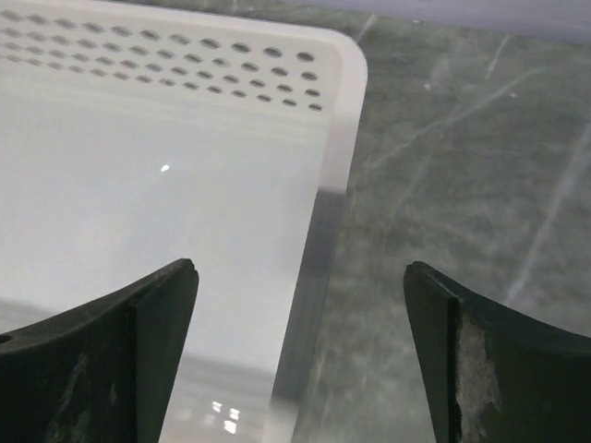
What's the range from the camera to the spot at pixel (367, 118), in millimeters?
Maybe 238 mm.
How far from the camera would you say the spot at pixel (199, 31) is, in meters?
The depth is 0.175 m.
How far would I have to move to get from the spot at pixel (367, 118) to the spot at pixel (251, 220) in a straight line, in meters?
Around 0.092 m.
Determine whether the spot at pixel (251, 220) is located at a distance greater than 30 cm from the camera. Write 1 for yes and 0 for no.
0
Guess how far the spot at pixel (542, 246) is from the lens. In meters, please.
It's 0.211 m away.
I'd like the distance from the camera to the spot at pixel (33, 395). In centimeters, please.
The camera is 6.7 cm from the spot at pixel (33, 395).
